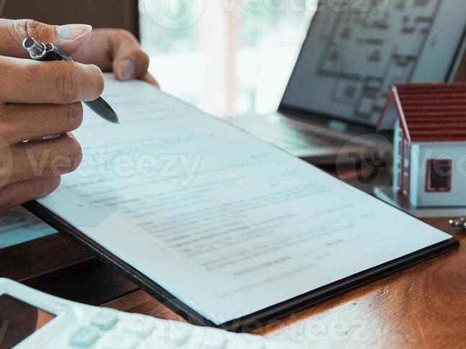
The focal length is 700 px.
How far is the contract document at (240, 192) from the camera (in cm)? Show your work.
Opposite edges: (104, 76), (446, 251)
Actual size ≈ 30.3 cm
Size in pixels = √((446 − 104)² + (251 − 76)²) = 384 px
Depth = focal length × actual size ÷ size in pixels = 700 × 30.3 ÷ 384 = 55.2 cm
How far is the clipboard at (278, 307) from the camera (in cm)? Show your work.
Opposite edges: (27, 207), (458, 245)
Actual size ≈ 27.8 cm
Size in pixels = √((458 − 27)² + (245 − 207)²) = 433 px
Depth = focal length × actual size ÷ size in pixels = 700 × 27.8 ÷ 433 = 44.9 cm
